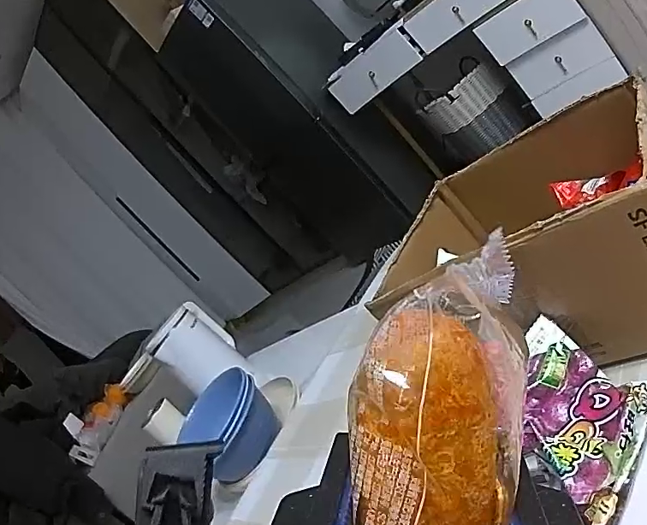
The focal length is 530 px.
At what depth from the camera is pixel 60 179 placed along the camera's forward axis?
3.931 m

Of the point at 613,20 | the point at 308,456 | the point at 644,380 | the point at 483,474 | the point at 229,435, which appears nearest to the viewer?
the point at 483,474

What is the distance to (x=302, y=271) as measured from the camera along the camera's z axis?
3455 millimetres

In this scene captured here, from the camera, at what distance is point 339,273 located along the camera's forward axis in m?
3.061

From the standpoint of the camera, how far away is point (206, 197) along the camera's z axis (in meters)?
3.452

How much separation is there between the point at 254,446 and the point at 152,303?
3588 millimetres

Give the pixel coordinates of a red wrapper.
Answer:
[596, 186]

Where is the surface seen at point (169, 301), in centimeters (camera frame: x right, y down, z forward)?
(-125.2, 28.6, 410.3)

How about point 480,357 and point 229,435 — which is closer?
point 480,357

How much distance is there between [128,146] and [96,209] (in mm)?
782

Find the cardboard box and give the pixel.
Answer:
(614, 259)

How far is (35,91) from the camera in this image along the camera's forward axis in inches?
146.26

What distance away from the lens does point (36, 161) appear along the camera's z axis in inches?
151.79

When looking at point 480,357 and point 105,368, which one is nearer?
point 480,357

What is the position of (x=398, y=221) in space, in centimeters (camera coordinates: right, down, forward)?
(37.1, -20.5, 261.1)

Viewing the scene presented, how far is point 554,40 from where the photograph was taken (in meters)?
1.709

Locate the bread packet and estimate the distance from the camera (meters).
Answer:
[430,490], 0.082 meters

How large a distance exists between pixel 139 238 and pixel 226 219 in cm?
107.6

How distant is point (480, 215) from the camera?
17.81 inches

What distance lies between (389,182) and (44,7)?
284.1cm
